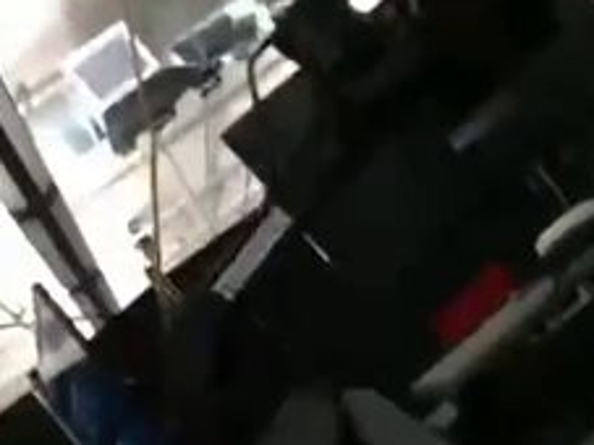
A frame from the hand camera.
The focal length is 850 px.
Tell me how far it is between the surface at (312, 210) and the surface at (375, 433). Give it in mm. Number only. 643
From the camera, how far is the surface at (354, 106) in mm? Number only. 691
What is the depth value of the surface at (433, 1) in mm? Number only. 664
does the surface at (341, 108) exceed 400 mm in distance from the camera yes
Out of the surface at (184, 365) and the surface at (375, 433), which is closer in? surface at (375, 433)
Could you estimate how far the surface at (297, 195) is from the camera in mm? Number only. 719
